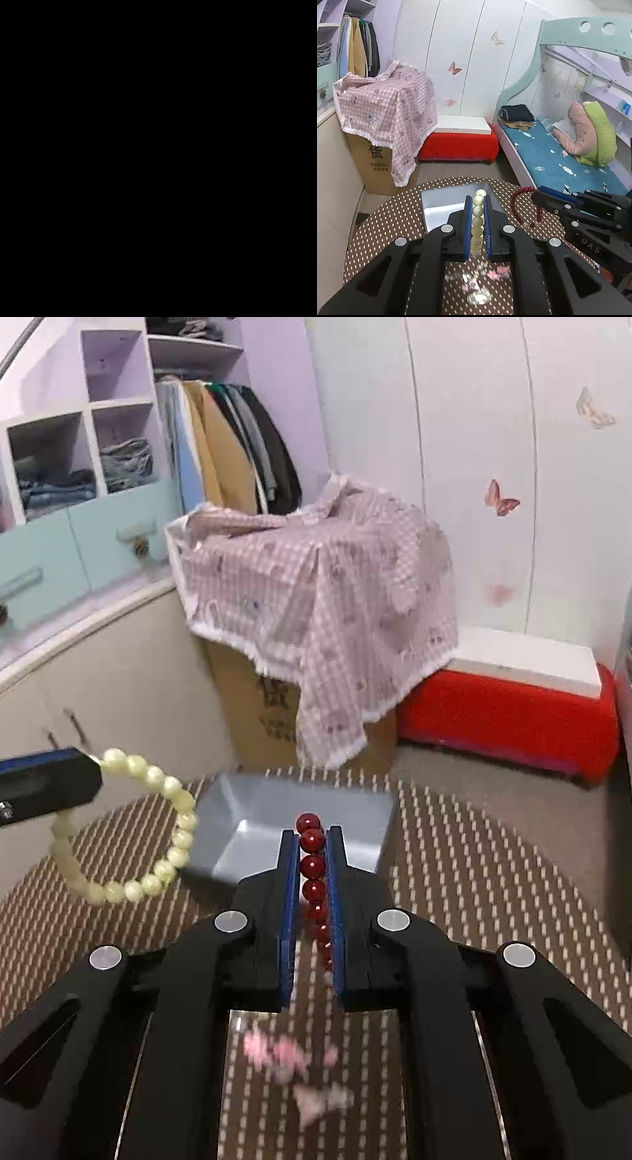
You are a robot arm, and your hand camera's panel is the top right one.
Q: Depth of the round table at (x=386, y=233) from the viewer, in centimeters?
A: 24.5 centimeters or so.
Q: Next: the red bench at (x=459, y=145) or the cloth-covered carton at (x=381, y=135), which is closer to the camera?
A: That's the cloth-covered carton.
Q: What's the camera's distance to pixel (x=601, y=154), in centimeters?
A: Looks like 103.3 centimeters.
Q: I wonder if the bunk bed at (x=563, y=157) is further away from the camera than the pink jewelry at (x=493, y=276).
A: Yes
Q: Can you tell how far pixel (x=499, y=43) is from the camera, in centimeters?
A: About 113.4 centimeters.
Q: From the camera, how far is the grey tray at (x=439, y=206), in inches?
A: It's 12.6 inches away.
